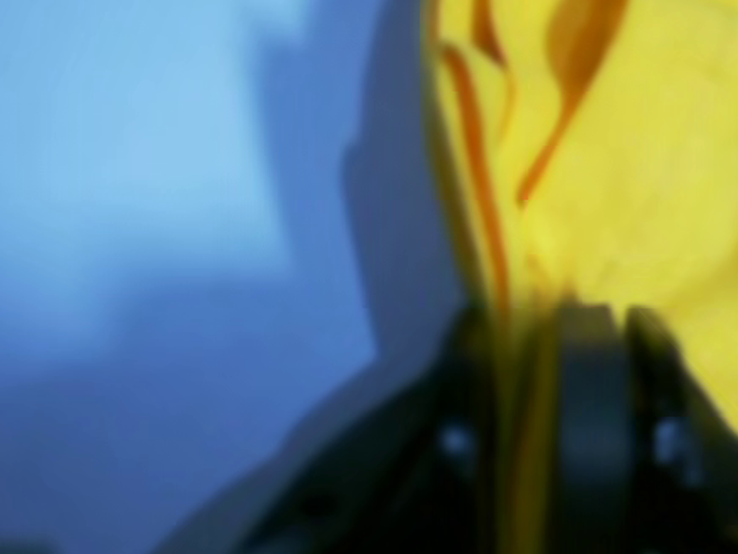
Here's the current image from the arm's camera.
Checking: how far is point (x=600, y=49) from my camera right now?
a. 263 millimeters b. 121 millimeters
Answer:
b
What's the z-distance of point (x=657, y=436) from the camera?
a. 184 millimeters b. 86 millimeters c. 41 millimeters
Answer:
b
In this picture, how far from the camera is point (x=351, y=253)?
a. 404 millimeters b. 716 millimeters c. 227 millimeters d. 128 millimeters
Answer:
d
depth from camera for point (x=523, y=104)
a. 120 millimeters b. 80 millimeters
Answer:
a
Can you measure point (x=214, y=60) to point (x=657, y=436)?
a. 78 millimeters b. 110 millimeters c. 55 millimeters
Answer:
a
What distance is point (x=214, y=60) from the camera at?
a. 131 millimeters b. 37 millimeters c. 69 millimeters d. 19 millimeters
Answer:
a
